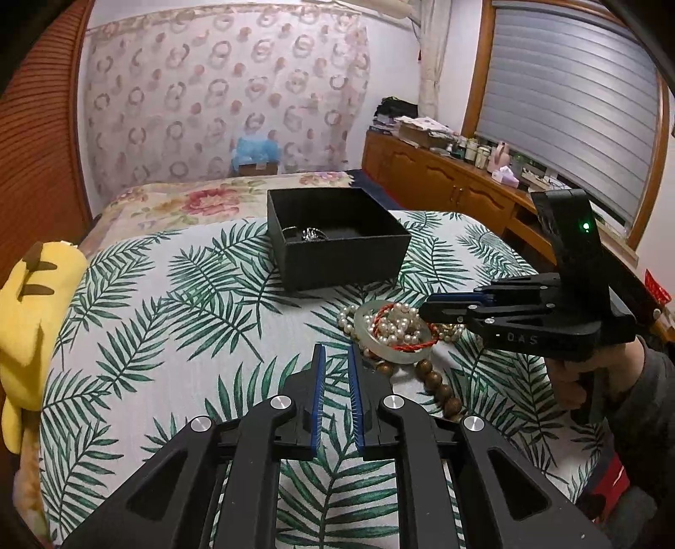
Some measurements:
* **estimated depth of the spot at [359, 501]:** 0.118 m.
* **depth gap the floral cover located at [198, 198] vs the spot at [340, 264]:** 0.785 m.
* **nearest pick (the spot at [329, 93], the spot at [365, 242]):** The spot at [365, 242].
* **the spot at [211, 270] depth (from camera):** 0.255 m.
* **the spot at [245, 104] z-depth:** 1.529 m.
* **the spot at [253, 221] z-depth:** 0.334 m.
